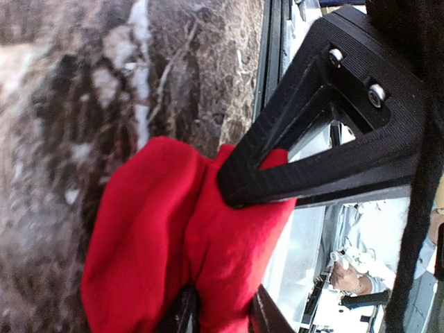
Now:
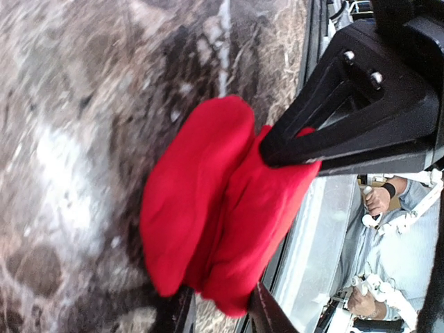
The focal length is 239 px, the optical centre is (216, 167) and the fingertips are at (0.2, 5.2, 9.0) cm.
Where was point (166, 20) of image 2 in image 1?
[35, 59]
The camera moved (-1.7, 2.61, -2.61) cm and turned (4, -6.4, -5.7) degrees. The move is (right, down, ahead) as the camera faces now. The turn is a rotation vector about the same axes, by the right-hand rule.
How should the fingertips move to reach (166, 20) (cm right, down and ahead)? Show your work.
In image 1: (35, 59)
Lens distortion: too large to triangulate
Depth: about 7.3 cm
Right of the camera: about -1.8 cm
Down from the camera: about -5.3 cm
From the fingertips = (right, down, depth) - fingertips = (-1.8, -5.3, 7.3) - (0.2, 5.2, 9.0) = (-2.0, -10.5, -1.7) cm
Between the fingers? no
